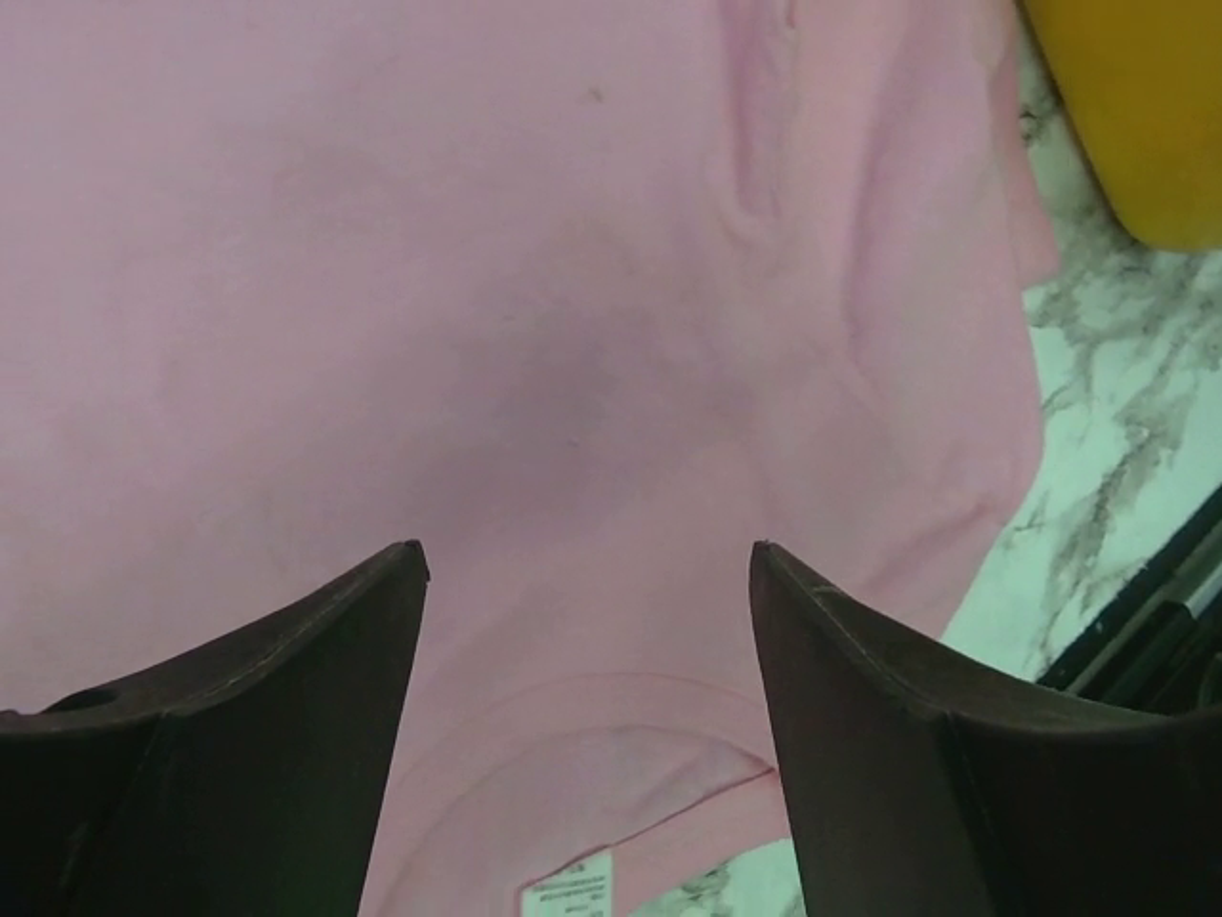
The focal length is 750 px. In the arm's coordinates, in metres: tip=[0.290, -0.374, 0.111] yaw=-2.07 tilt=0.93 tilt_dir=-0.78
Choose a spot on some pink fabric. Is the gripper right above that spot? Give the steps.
Pink fabric: at (579, 295)
Where the gripper would land: (493, 529)
Offset right in the image ~ 0.027 m
Offset up in the image ~ 0.074 m
Image right, in the arm's axes = (cos(yaw), sin(yaw)) = (cos(-2.07), sin(-2.07)) = (-0.479, -0.878)
Image up, in the arm's axes = (-sin(yaw), cos(yaw)) = (0.878, -0.479)
Move = offset right * image right + offset up * image up = 0.027 * (-0.479, -0.878) + 0.074 * (0.878, -0.479) = (0.052, -0.059) m
New position = tip + move = (0.290, -0.374) + (0.052, -0.059) = (0.342, -0.433) m
Length of the move = sqrt(0.052**2 + (-0.059)**2) = 0.079 m
Lined up (within 0.02 m)? 0.079 >= 0.02, so no
